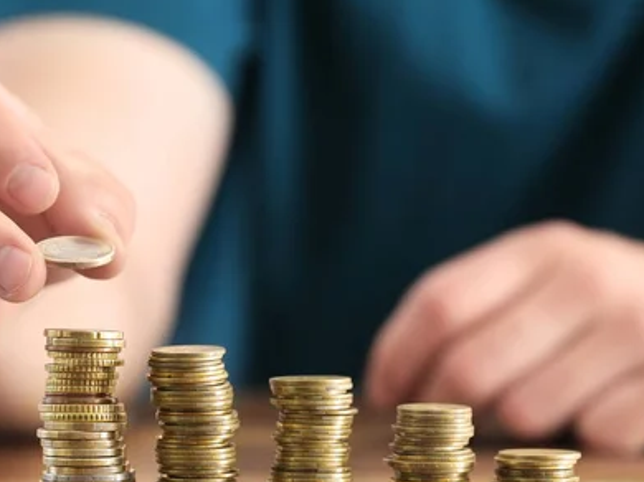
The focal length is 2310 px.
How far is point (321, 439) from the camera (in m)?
0.62
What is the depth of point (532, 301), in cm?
87.0
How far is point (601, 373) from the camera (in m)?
0.85
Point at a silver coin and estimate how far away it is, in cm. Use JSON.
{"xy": [89, 477], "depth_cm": 61.3}
